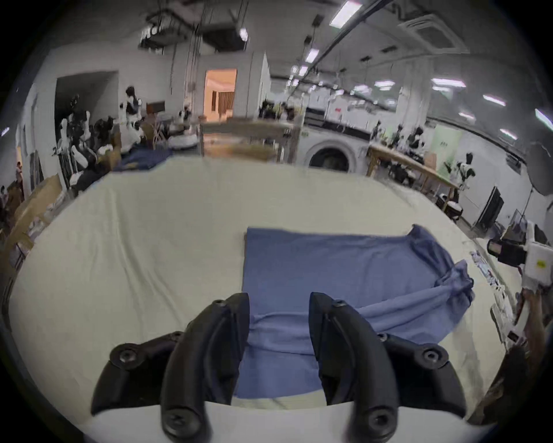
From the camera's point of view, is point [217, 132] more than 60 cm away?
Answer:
yep
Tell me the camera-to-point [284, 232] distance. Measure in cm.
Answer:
approx. 35.8 cm
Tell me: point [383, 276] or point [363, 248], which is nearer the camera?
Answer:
point [383, 276]
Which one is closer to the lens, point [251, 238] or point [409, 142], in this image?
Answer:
point [251, 238]
